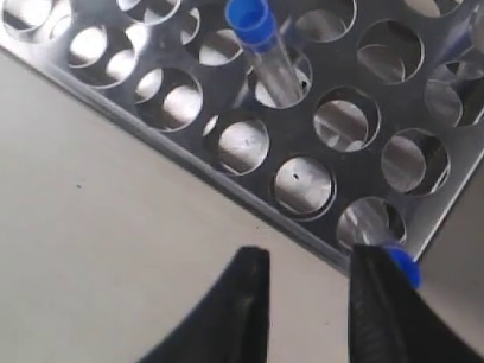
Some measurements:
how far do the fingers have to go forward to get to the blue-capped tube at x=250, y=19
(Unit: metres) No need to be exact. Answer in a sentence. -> The forward offset of the blue-capped tube at x=250, y=19 from the gripper's fingertips along the gripper's axis is 0.05 metres.
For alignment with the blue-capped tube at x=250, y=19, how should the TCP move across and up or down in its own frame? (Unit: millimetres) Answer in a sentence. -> The in-plane displacement from the gripper axis to the blue-capped tube at x=250, y=19 amounts to 16 millimetres to the left and 46 millimetres up.
